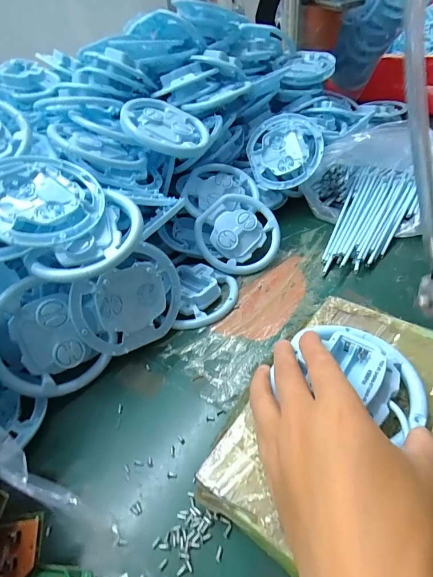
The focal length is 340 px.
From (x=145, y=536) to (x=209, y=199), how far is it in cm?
35.2

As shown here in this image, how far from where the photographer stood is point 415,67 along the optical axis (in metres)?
0.759

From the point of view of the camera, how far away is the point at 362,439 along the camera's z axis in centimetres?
15.1

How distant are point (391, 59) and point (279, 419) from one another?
0.861 meters

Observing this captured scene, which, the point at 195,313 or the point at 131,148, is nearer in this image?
the point at 195,313

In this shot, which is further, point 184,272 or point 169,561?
point 184,272

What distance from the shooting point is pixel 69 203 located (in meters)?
0.287

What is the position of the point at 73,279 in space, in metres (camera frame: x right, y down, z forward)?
(-0.112, -0.007, 0.264)

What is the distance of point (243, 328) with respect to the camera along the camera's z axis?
0.337 meters

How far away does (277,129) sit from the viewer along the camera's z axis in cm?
47.1

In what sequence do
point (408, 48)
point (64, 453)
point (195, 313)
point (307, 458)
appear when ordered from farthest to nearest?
point (408, 48)
point (195, 313)
point (64, 453)
point (307, 458)

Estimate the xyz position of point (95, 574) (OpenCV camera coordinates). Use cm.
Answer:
(-7.0, 16.6, 19.5)

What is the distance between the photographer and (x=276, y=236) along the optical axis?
41.8 cm

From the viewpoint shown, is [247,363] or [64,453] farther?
[247,363]

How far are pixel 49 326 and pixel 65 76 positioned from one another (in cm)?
40.6

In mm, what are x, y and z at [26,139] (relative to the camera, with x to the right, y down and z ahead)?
(-184, -145, 326)

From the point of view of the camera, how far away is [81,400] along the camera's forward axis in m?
0.292

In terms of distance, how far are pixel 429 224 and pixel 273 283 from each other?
214mm

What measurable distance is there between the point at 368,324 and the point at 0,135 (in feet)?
1.273

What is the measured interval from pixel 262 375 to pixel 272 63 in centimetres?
58.1

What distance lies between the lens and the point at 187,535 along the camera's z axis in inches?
8.14

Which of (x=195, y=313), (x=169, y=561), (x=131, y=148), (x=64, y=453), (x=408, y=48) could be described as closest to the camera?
(x=169, y=561)

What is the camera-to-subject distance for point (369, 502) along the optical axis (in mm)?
131
